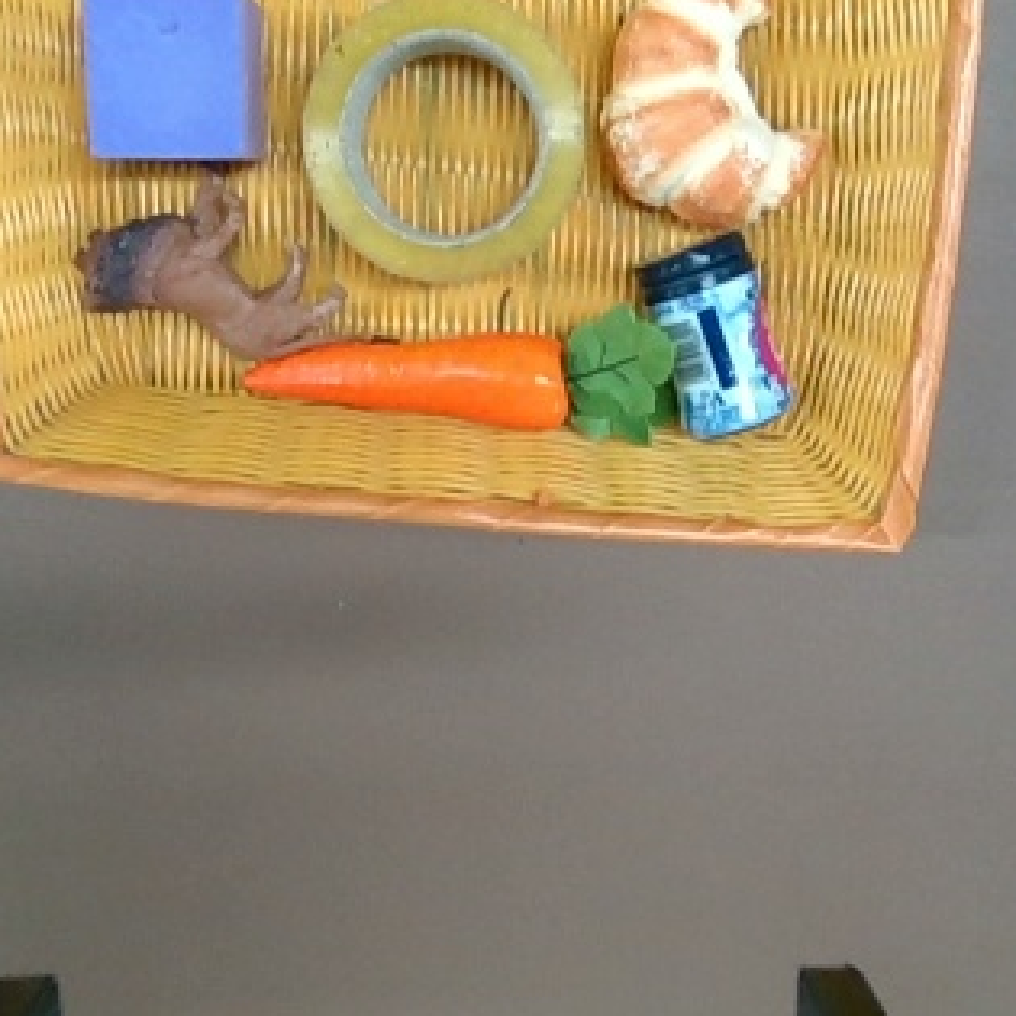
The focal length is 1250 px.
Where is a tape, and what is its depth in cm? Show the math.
Position in the image: (427, 24)
Endpoints: (304, 137), (582, 137)
Size in the image = 582 - 304 = 278 px
Real size ~ 11.1 cm
Distance from the camera = focal length * real size / size in the image = 1250 * 11.1 / 278 = 49.9 cm
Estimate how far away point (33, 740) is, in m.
0.606
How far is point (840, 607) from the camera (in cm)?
59.2
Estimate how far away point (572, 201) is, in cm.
51.3
